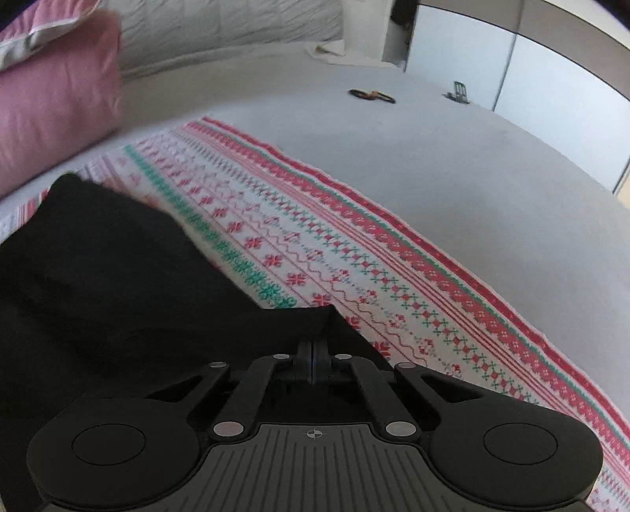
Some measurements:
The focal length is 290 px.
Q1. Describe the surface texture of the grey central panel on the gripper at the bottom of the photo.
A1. Vertical ridges

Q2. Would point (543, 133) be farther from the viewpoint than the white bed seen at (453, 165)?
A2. Yep

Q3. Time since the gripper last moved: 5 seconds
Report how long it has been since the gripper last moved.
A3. The gripper last moved 5 seconds ago.

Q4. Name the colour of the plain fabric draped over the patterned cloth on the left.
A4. The plain fabric is black.

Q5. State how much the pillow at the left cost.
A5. Can't tell from a photo

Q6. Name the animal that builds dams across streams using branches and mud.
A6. Beavers build dams across streams using branches and mud.

